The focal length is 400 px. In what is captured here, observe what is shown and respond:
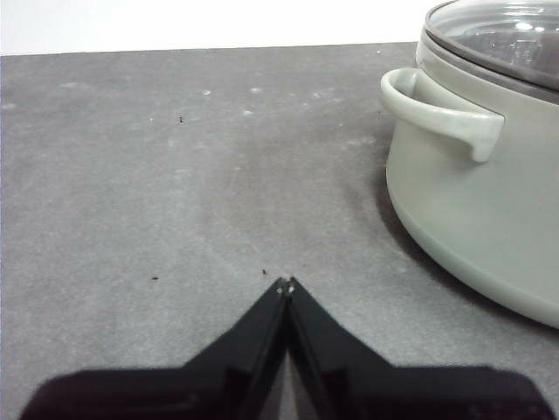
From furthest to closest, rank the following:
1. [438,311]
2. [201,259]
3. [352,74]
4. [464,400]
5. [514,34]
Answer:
1. [352,74]
2. [514,34]
3. [201,259]
4. [438,311]
5. [464,400]

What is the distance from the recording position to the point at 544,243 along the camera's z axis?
188 mm

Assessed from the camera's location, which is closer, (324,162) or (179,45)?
(324,162)

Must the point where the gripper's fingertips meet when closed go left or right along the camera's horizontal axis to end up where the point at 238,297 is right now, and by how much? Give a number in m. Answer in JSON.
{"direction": "left", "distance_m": 0.030}

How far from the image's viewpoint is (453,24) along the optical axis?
0.932 feet

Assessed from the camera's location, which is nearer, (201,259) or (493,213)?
(493,213)

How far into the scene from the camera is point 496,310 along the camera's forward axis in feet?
0.801

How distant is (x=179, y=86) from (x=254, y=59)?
0.156 metres

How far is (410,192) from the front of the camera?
0.833 ft

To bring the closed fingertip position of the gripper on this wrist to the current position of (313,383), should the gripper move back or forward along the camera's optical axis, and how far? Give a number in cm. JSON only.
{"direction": "back", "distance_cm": 5.1}

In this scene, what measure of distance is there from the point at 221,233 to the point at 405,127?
0.492 feet

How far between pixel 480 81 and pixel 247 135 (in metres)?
0.276

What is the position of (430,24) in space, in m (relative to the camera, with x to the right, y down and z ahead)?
(0.088, -0.113, 0.243)

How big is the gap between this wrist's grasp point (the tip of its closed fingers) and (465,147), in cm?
12.6

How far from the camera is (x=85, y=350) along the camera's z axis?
0.219 metres

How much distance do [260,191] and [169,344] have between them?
6.22 inches

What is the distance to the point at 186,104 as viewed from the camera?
19.27 inches

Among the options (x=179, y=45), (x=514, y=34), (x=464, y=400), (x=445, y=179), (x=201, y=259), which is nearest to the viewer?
(x=464, y=400)

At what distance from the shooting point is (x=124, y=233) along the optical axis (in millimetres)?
296

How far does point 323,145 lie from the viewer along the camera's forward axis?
409mm

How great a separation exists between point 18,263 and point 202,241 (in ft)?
0.401

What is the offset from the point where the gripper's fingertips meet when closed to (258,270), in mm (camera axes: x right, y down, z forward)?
(-18, 14, 135)

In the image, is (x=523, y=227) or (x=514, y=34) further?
(x=514, y=34)

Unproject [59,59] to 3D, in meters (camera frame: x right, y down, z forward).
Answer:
(-0.356, -0.238, 0.628)

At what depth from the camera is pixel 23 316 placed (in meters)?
0.237

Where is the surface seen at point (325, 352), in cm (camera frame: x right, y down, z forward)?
(0.8, 3.0, 8.4)

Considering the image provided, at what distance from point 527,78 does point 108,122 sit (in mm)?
412
